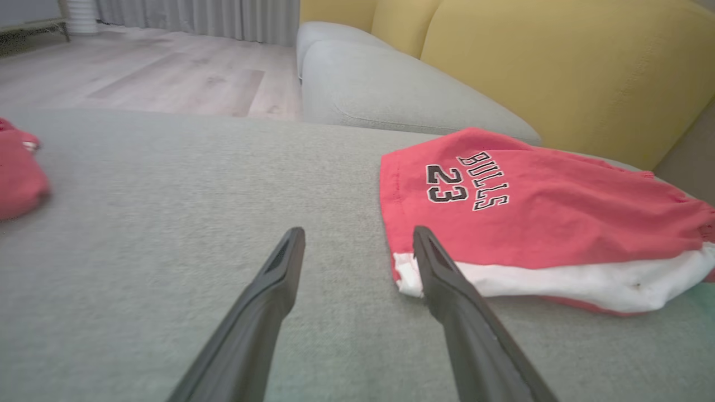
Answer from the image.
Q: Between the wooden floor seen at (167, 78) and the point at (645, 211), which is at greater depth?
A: The wooden floor seen at (167, 78).
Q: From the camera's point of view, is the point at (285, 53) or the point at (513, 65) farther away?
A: The point at (285, 53).
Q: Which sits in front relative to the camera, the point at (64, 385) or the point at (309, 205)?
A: The point at (64, 385).
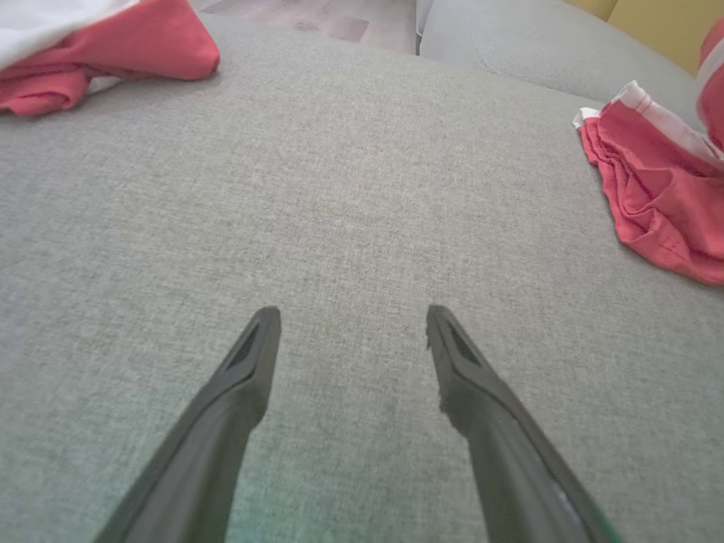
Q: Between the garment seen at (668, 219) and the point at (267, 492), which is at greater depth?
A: The garment seen at (668, 219).
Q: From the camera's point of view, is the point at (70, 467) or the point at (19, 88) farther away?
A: The point at (19, 88).
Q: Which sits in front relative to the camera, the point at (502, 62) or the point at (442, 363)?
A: The point at (442, 363).
